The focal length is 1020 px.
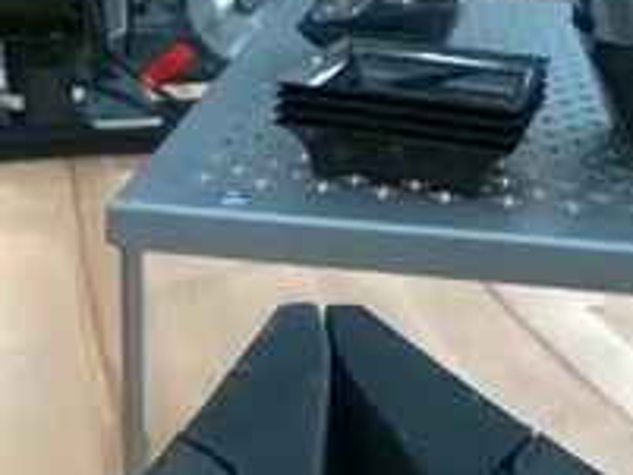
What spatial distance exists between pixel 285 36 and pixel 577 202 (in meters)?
0.165

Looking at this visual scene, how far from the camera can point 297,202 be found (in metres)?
0.258

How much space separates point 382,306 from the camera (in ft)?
1.759

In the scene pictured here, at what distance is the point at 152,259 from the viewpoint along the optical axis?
1.903 feet

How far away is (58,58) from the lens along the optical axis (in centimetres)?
71.1

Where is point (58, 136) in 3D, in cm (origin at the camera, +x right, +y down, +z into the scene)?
(-18.8, -7.3, 72.4)

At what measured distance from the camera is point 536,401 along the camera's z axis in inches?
18.14

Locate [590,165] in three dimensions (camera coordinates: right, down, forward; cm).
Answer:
(7.5, -2.0, 28.6)

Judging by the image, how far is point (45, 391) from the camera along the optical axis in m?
0.451

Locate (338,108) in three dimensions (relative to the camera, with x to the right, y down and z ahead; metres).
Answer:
(0.005, -0.034, 0.266)

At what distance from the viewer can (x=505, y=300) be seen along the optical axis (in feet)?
1.800

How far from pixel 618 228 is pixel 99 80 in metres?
0.572

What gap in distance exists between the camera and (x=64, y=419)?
434 mm

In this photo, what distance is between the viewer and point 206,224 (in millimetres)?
252
